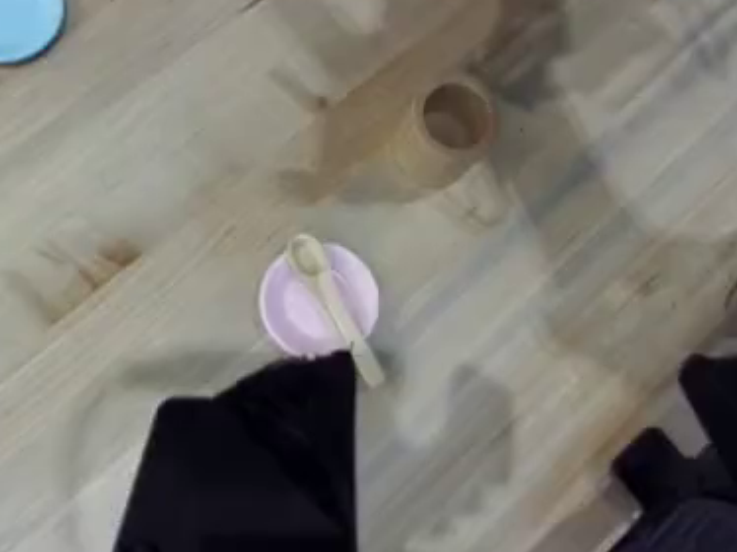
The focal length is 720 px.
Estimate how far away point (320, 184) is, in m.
0.493
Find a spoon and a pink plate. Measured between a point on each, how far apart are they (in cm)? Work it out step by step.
Spoon: pixel (308, 253), depth: about 46.9 cm
Pink plate: pixel (298, 326), depth: about 47.3 cm
Offset across the image: about 4.8 cm
Depth offset = 47.3 - 46.9 = 0.4 cm
Distance = sqrt(offset across the image^2 + depth offset^2) = sqrt(4.8^2 + 0.4^2) = 4.8 cm
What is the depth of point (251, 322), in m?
0.474
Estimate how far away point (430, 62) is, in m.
0.517
